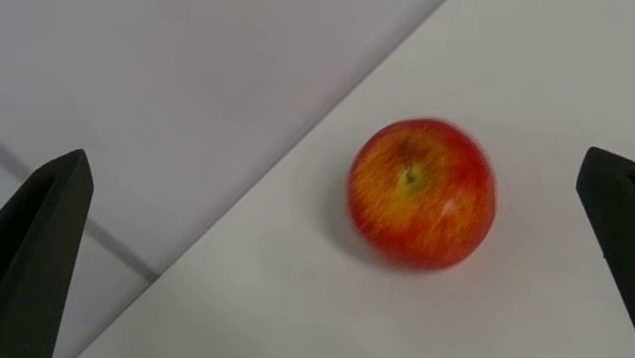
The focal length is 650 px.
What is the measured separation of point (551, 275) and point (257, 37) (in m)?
0.219

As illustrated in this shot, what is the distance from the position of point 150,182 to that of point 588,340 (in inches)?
10.37

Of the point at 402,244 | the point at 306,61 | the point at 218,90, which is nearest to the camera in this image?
the point at 402,244

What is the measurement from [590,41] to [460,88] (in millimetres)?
89

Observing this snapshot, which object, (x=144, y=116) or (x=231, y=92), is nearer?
(x=144, y=116)

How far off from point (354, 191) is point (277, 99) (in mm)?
111

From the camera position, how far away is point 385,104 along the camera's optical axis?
1.516ft

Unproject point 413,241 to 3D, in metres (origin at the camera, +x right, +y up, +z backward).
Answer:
(0.049, -0.032, -0.334)

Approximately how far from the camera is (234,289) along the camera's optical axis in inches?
16.47

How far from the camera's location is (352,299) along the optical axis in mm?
388

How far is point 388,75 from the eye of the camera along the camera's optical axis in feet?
1.562

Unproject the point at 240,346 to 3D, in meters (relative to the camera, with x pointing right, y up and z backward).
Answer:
(-0.048, -0.103, -0.395)

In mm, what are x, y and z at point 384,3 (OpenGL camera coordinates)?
(46, 122, -457)

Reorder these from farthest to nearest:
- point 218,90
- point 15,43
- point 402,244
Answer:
1. point 218,90
2. point 402,244
3. point 15,43

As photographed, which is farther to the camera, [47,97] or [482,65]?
[482,65]

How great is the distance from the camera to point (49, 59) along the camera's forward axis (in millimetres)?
317

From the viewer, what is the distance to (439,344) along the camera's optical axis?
357 millimetres

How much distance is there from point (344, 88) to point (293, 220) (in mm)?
108

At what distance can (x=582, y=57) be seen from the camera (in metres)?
0.430

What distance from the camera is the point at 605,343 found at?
33.0cm

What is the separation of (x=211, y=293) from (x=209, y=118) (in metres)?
0.114

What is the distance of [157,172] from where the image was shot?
1.302ft
